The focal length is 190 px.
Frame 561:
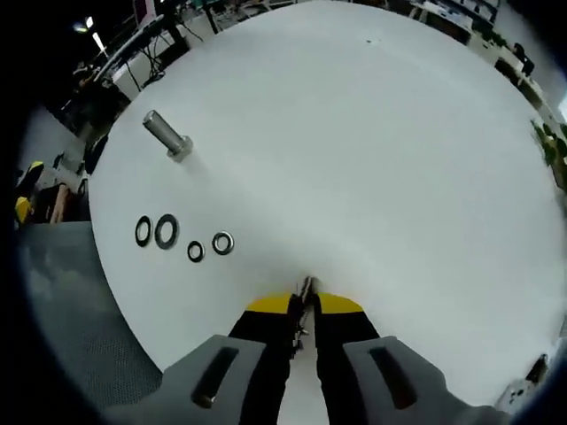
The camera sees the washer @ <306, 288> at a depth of 12.1cm.
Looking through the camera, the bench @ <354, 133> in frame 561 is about 15.7cm away.
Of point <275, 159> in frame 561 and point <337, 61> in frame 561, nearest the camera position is point <275, 159> in frame 561.
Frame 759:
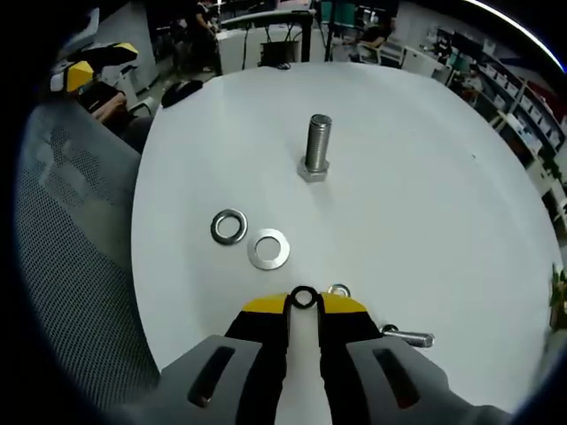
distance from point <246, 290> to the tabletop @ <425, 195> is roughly 22.0cm
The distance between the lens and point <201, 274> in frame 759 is 14.1cm.
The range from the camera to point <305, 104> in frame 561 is 17.4cm.
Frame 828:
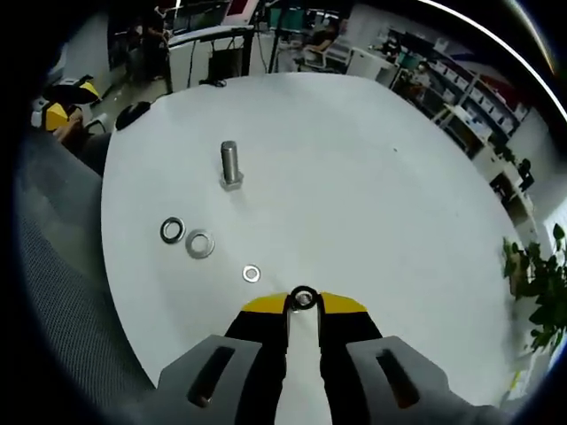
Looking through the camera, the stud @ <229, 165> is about 21.0cm away.
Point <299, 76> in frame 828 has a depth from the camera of 55.2cm.
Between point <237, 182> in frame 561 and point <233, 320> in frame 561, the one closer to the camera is point <233, 320> in frame 561.
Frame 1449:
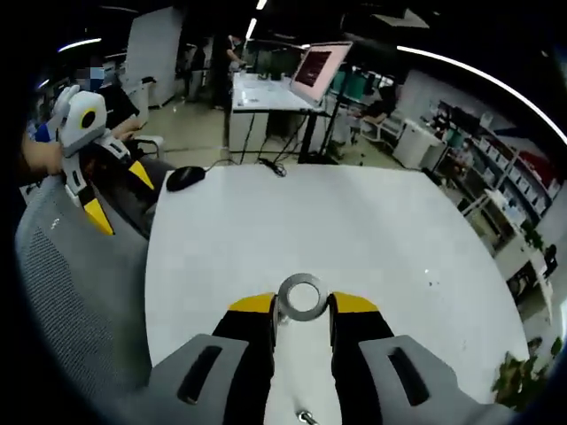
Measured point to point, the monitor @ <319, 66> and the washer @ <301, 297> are 69.2cm apart.
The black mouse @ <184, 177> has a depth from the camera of 40.6cm.
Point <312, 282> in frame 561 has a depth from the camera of 12.5cm.
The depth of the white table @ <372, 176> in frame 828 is 31.2cm.
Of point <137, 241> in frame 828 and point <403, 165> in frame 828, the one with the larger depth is point <403, 165> in frame 828.
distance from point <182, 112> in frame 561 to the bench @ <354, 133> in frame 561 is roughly 23.6cm
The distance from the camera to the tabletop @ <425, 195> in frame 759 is 19.0cm.
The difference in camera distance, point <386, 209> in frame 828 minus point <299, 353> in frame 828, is 12.5cm.
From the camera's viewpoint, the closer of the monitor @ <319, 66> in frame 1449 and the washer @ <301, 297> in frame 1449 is the washer.
